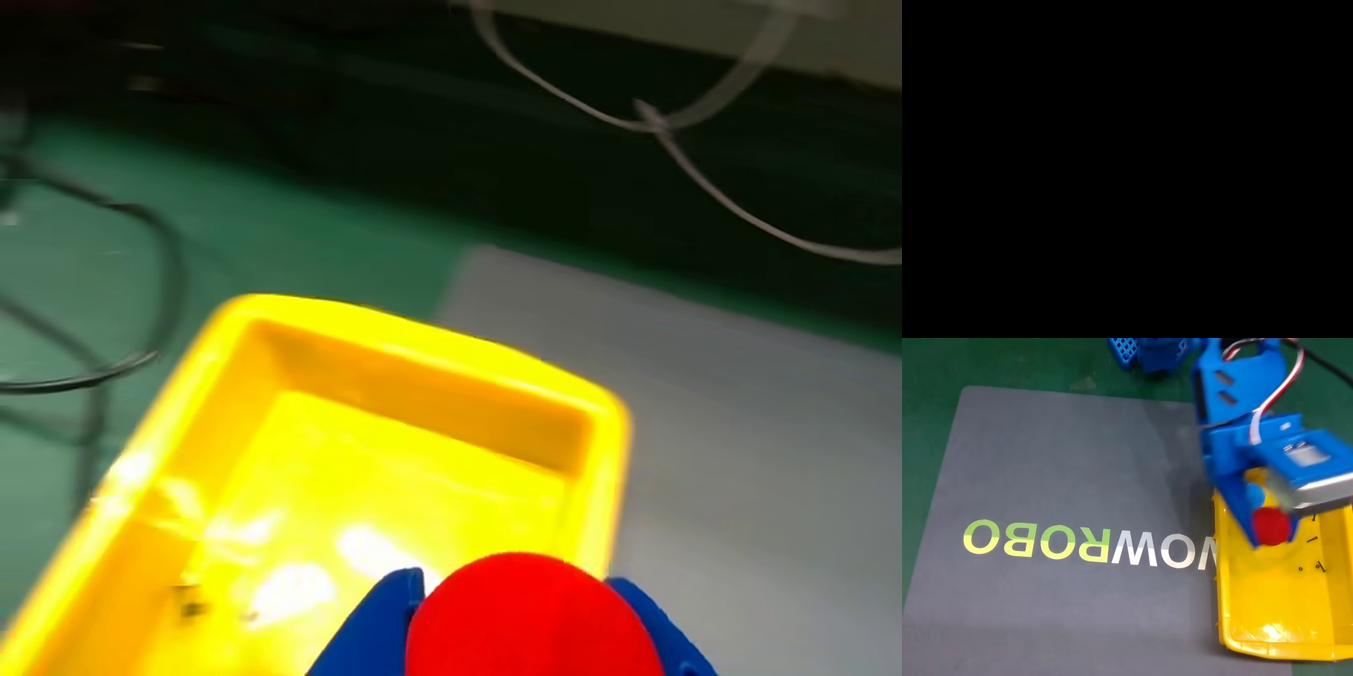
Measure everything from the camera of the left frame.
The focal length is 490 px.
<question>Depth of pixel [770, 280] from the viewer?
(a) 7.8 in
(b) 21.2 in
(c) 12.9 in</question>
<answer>a</answer>
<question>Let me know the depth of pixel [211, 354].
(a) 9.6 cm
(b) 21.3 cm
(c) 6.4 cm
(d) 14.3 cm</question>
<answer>d</answer>
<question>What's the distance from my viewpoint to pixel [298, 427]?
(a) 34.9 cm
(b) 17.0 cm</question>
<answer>b</answer>
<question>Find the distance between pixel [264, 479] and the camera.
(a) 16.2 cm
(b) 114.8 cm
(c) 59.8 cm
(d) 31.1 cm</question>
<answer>a</answer>
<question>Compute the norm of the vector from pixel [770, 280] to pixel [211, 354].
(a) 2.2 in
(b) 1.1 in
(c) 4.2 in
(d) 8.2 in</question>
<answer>d</answer>
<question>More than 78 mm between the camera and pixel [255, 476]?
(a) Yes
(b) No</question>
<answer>a</answer>
